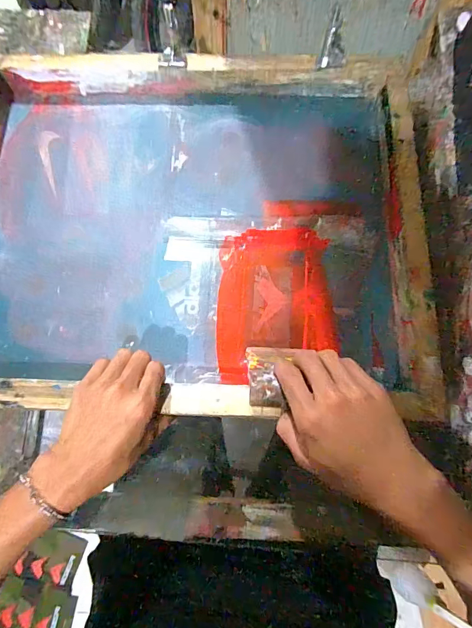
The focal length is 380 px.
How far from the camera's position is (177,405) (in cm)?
37.5

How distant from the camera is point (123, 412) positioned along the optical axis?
0.316 meters

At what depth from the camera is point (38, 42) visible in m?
0.580

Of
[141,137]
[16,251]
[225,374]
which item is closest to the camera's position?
[225,374]

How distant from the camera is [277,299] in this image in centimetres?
45.2

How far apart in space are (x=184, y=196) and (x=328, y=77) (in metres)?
0.251

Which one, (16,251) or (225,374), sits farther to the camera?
(16,251)

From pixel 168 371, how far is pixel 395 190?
0.334 m

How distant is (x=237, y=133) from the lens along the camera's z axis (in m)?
0.533

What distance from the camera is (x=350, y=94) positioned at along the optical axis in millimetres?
543

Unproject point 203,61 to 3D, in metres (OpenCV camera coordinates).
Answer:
(-0.044, -0.325, 0.520)

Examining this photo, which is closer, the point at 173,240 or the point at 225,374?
the point at 225,374

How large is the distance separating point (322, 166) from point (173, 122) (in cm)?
20.9

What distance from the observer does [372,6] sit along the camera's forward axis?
0.589 metres

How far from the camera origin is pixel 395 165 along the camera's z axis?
0.478m

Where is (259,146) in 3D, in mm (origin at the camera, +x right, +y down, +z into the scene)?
(30, -219, 527)

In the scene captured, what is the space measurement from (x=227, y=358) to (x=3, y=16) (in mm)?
628

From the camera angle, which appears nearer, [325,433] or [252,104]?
[325,433]

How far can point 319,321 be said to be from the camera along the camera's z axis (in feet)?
1.463

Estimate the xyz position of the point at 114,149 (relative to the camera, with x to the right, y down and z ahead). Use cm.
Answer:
(-16.3, -21.7, 52.0)

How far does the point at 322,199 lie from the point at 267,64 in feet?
0.672

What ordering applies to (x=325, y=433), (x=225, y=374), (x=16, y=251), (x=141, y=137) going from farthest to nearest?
(x=141, y=137)
(x=16, y=251)
(x=225, y=374)
(x=325, y=433)

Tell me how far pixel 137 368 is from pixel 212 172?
29.1 cm
